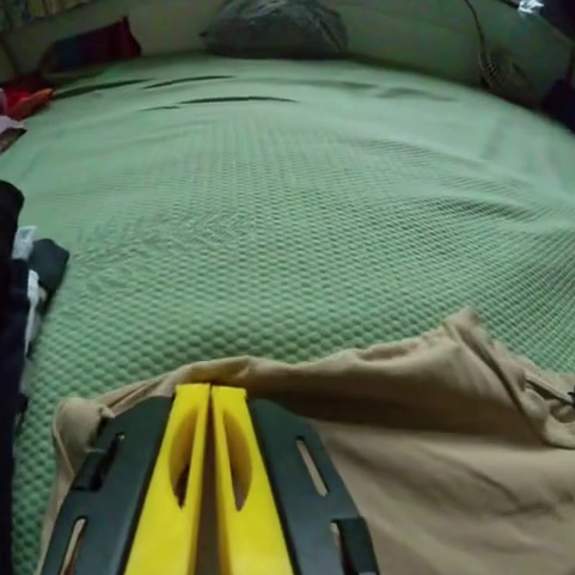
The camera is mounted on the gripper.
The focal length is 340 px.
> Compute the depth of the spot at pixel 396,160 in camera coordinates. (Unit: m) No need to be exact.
0.37
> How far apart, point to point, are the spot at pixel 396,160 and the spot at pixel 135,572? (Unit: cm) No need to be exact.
41
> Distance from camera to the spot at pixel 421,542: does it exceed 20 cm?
no
